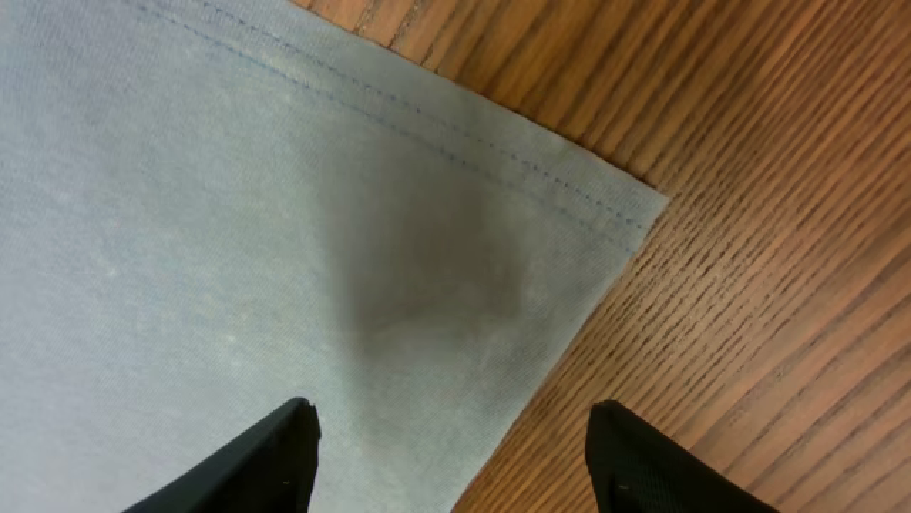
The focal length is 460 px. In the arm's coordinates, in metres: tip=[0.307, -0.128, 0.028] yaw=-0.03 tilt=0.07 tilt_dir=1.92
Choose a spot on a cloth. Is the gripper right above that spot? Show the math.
Cloth: at (299, 227)
Going straight down, the gripper lands at: (454, 335)
Gap right in the picture ≈ -0.040 m
Gap up in the picture ≈ 0.031 m
Picture right, in the arm's axes = (cos(yaw), sin(yaw)) = (cos(-0.03), sin(-0.03)) = (1.000, -0.030)
Picture up, in the arm's axes = (-sin(yaw), cos(yaw)) = (0.030, 1.000)
Move = gap right × picture right + gap up × picture up = -0.040 × (1.000, -0.030) + 0.031 × (0.030, 1.000) = (-0.039, 0.032) m
Goal = tip + move = (0.307, -0.128) + (-0.039, 0.032) = (0.268, -0.096) m
Length of the move = √((-0.039)² + 0.032²) = 0.050 m
Lined up (within 0.02 m)? 0.050 ≥ 0.02, so no
